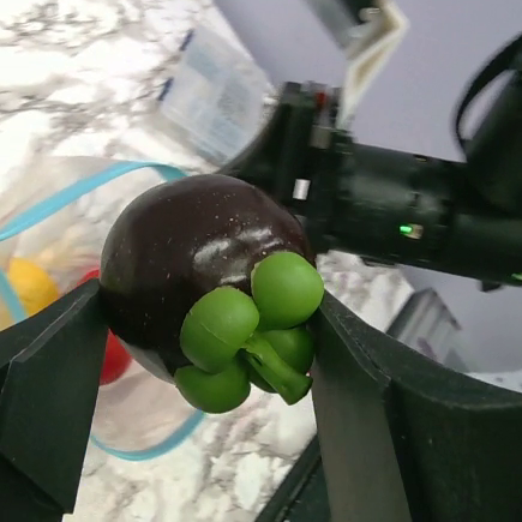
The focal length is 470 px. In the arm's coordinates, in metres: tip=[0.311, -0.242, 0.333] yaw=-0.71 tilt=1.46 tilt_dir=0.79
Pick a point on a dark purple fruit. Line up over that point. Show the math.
Dark purple fruit: pixel (192, 237)
Spot straight below the gripper: (203, 298)
Gap right in the image ~ -0.019 m
Gap up in the image ~ 0.002 m
Image right, in the arm's axes = (cos(yaw), sin(yaw)) = (cos(-0.71), sin(-0.71)) = (0.758, -0.652)
Image up, in the arm's axes = (-sin(yaw), cos(yaw)) = (0.652, 0.758)
Move = gap right * image right + gap up * image up = -0.019 * (0.758, -0.652) + 0.002 * (0.652, 0.758) = (-0.013, 0.014) m
Goal = tip + move = (0.311, -0.242) + (-0.013, 0.014) = (0.298, -0.228) m
Length of the move = sqrt((-0.013)**2 + 0.014**2) = 0.019 m
Lined up before the move (within 0.02 m)? 0.019 < 0.02, so yes
